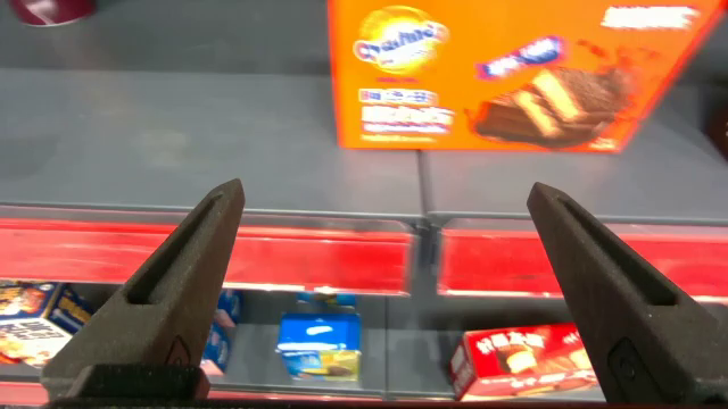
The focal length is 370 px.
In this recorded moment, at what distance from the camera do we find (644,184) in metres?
0.22

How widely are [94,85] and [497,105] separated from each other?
0.30 meters

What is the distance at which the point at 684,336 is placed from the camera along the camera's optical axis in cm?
6.8

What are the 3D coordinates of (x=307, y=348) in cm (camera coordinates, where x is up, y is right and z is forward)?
(-17.6, -6.4, 44.9)

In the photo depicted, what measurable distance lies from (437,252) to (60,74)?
0.33 m

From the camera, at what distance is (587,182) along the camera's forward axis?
0.736 ft

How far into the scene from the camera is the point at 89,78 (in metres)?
0.30

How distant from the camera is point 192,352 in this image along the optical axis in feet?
0.27

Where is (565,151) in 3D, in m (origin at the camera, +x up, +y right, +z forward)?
(0.033, 0.133, 0.239)

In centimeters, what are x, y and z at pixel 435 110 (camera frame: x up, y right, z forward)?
(5.5, 4.4, 21.9)

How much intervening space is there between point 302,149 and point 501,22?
0.14m

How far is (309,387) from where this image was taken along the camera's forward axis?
0.54 meters

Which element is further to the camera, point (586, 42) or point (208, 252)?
point (586, 42)

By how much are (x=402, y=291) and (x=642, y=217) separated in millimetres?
143

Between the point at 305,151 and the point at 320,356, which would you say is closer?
the point at 305,151

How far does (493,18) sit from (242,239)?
0.17 meters

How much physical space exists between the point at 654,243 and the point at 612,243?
15.1cm

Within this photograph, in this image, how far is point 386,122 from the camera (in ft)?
0.74

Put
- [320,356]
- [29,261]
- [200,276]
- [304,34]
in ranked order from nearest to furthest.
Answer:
[200,276], [29,261], [304,34], [320,356]

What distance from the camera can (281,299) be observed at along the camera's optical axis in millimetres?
617

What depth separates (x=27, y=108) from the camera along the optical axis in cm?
27.4

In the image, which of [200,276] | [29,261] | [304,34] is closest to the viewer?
[200,276]

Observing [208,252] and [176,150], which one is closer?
[208,252]
